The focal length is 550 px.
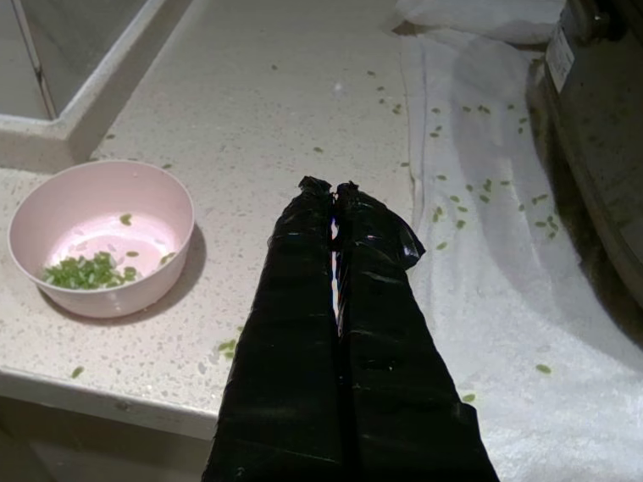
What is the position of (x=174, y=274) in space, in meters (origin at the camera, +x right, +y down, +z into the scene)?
(-0.097, 0.022, 0.357)

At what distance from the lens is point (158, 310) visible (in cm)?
36.0

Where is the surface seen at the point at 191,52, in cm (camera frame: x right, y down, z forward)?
(-13.9, -20.1, 58.0)

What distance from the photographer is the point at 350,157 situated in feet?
1.588

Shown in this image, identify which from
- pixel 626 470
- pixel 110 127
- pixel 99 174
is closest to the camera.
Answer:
pixel 626 470

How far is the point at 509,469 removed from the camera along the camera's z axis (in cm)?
30.9

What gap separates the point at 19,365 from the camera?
1.061 feet

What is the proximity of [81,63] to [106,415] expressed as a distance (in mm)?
283

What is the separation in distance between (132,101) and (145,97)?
0.042ft

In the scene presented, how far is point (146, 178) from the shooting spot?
390 mm

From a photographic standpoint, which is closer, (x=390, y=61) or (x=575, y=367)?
(x=575, y=367)

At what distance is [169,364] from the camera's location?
0.336 m

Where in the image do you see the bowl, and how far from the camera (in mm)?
[102, 237], 398 mm

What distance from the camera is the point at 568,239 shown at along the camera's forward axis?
432mm

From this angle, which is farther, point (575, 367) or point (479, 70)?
point (479, 70)

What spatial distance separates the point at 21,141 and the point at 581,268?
0.432 m

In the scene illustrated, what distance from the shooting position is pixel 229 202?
0.433 metres

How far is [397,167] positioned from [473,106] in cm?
12.0
